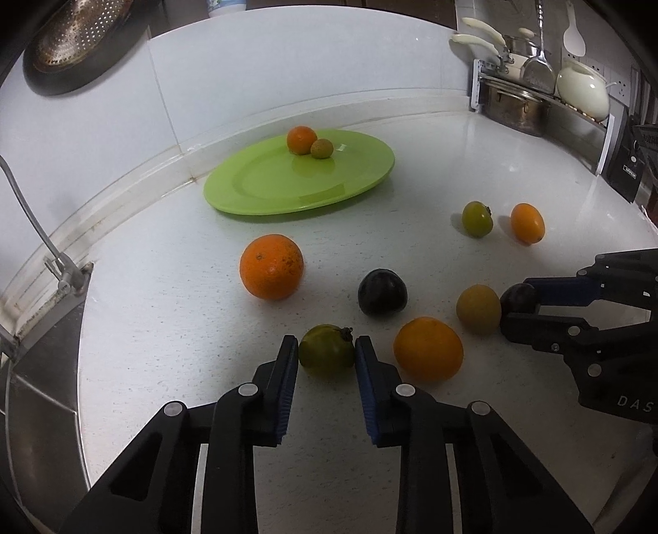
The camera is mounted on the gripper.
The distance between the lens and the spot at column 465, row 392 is 0.11m.
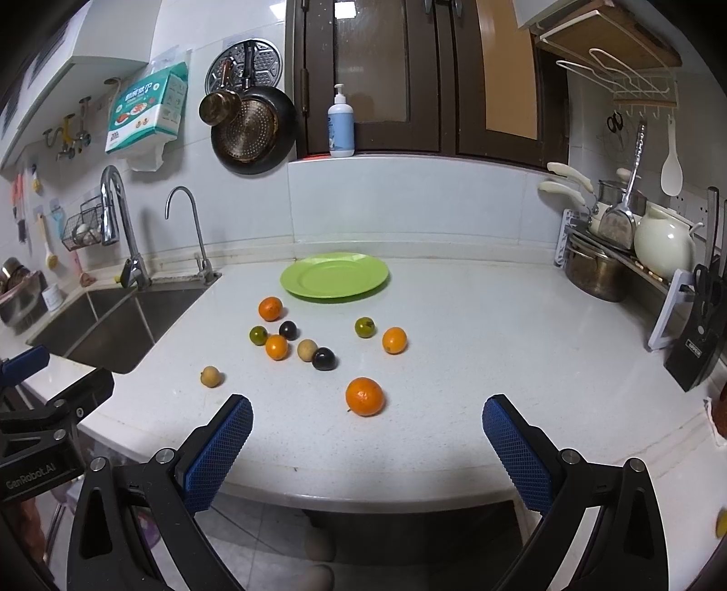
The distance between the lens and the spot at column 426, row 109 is 0.54m.
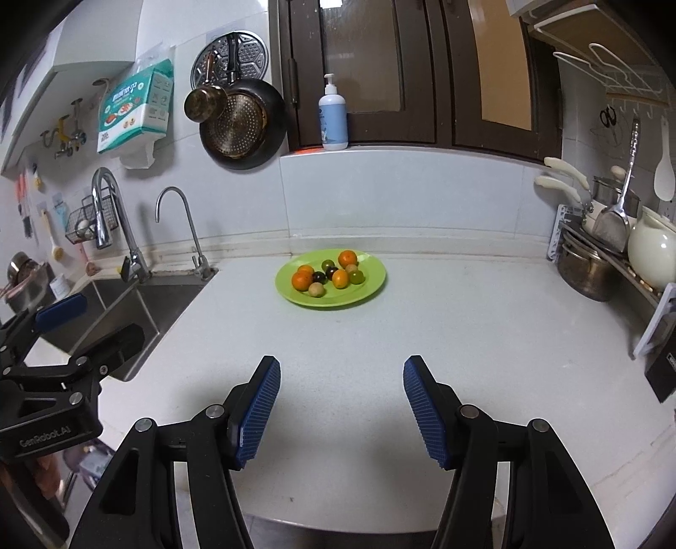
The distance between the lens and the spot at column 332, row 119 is 0.47m.
